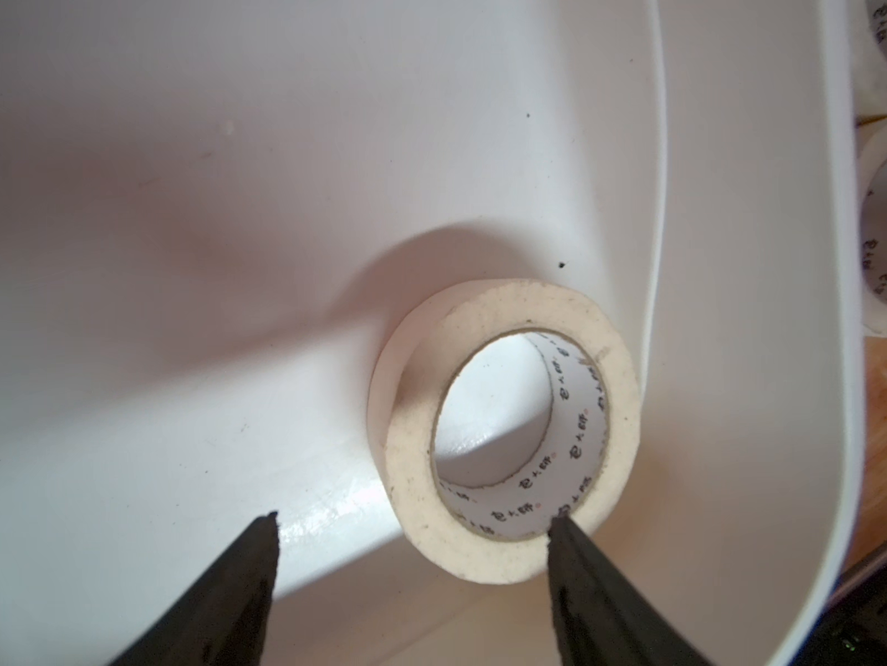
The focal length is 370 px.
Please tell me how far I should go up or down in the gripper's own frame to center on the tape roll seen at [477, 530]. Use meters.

down by 0.043 meters

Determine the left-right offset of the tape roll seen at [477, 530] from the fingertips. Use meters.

right by 0.027 meters

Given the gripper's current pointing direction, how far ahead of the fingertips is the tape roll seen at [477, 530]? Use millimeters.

about 32 millimeters

